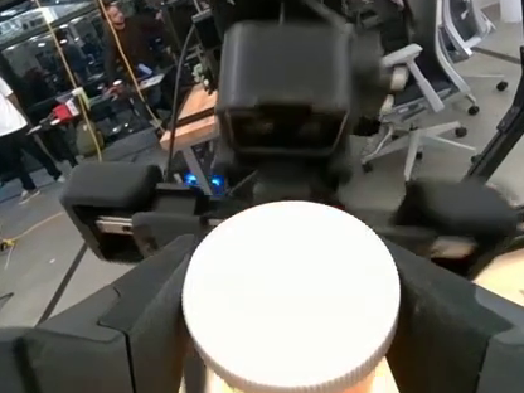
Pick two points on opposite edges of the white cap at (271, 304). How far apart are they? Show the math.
Real size ≈ 4.3 cm
Endpoints: (182, 304), (399, 304)
Apparent size = 399 - 182 = 217 px
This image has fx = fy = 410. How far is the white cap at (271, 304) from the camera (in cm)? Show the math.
Distance = focal length * real size / apparent size = 410 * 4.3 / 217 = 8.1 cm
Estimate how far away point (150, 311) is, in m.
0.069
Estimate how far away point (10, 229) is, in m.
4.186
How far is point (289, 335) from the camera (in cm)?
7.6
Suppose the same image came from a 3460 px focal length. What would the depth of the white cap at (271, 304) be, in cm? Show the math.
Distance = focal length * real size / apparent size = 3460 * 4.3 / 217 = 68.6 cm
